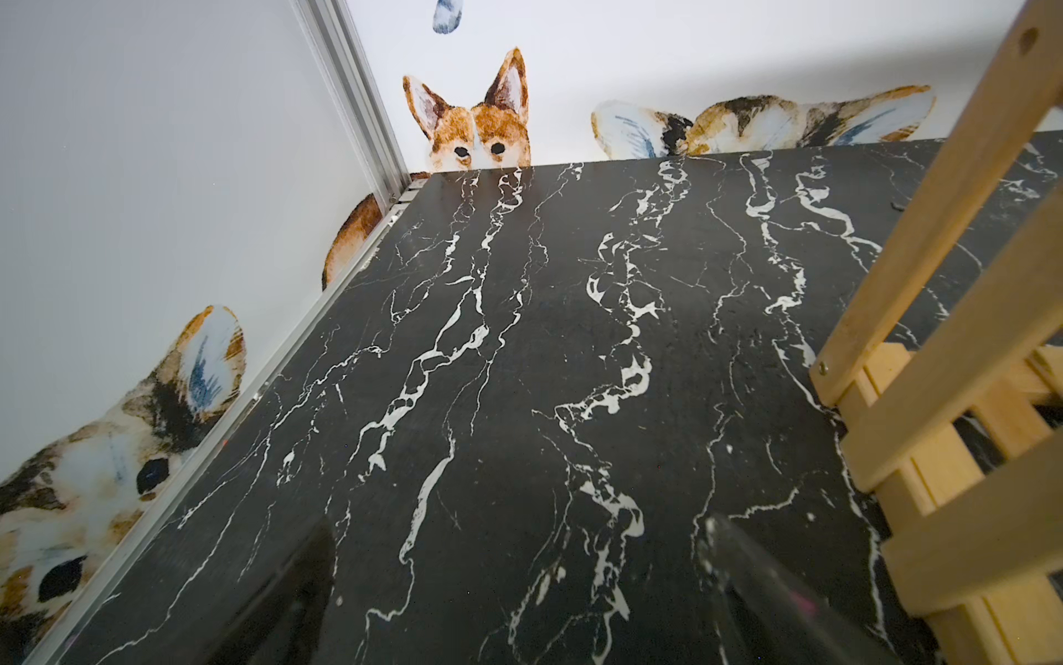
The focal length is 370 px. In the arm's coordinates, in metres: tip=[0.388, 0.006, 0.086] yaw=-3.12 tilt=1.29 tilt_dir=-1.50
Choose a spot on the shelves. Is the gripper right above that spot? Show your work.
Shelves: at (948, 403)
Where the gripper would land: (550, 609)
Gap right in the picture ≈ 0.132 m
Gap up in the picture ≈ 0.033 m
Picture right, in the arm's axes = (cos(yaw), sin(yaw)) = (cos(-3.12), sin(-3.12)) = (-1.000, -0.022)
Picture up, in the arm's axes = (-sin(yaw), cos(yaw)) = (0.022, -1.000)
Move = gap right × picture right + gap up × picture up = 0.132 × (-1.000, -0.022) + 0.033 × (0.022, -1.000) = (-0.131, -0.036) m
Target = tip + move = (0.388, 0.006) + (-0.131, -0.036) = (0.257, -0.030) m
Length of the move = √((-0.131)² + (-0.036)²) = 0.136 m
Lined up (within 0.02 m)? 0.136 ≥ 0.02, so no
